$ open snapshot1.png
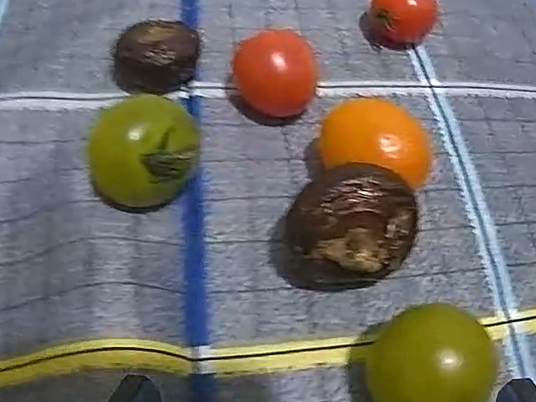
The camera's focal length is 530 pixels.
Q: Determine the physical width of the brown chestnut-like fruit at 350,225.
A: around 3.9 cm
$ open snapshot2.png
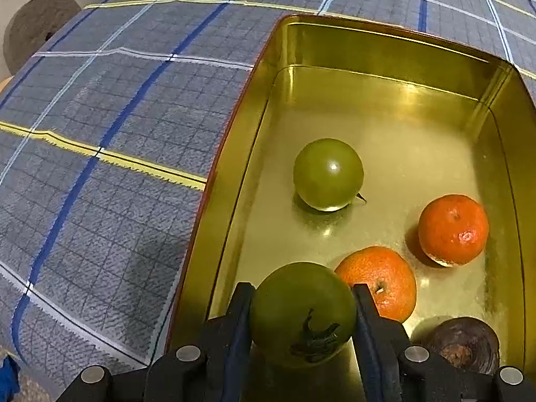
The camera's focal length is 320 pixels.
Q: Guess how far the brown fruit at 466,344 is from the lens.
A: around 12.0 cm
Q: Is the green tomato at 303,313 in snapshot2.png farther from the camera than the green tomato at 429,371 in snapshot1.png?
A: nope
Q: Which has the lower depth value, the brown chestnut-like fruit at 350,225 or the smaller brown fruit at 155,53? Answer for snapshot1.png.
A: the brown chestnut-like fruit
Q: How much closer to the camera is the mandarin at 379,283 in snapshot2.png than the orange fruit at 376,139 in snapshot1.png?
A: 3.7 cm
